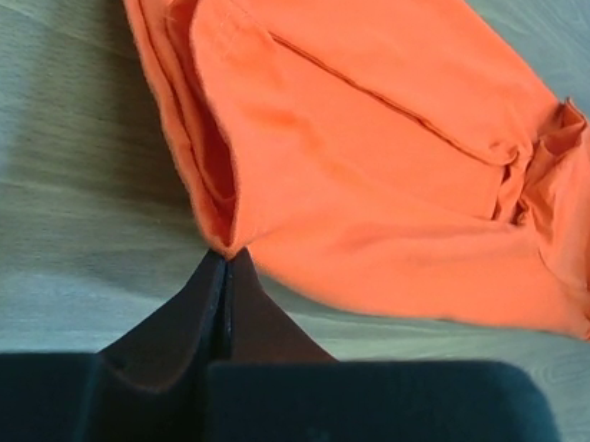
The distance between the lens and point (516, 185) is 18.0 inches.
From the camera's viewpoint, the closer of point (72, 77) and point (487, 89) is point (72, 77).
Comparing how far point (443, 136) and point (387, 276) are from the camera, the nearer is point (387, 276).
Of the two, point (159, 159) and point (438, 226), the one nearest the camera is point (159, 159).
